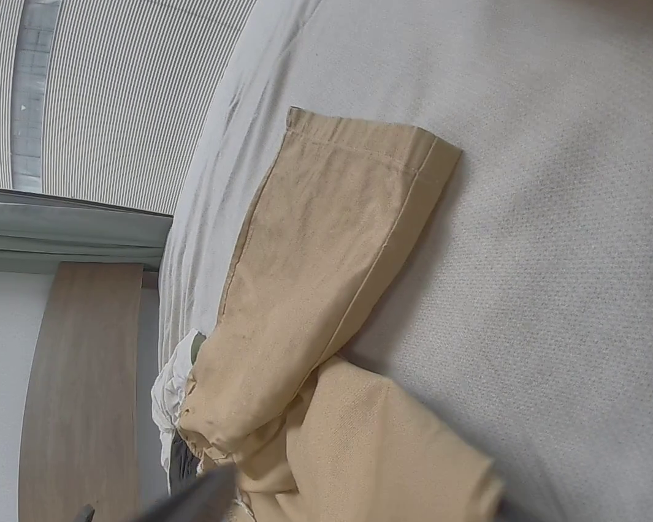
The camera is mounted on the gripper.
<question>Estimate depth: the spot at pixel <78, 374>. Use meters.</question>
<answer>0.896 meters</answer>
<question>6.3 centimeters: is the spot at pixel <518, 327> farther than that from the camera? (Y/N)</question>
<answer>Y</answer>
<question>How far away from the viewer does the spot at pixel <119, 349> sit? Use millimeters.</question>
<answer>1031 millimeters</answer>
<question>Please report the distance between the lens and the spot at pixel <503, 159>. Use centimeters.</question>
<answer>12.4 centimeters</answer>
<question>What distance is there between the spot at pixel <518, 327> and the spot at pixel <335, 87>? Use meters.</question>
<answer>0.245 meters</answer>
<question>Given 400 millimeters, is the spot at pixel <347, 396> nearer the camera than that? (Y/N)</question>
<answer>Y</answer>
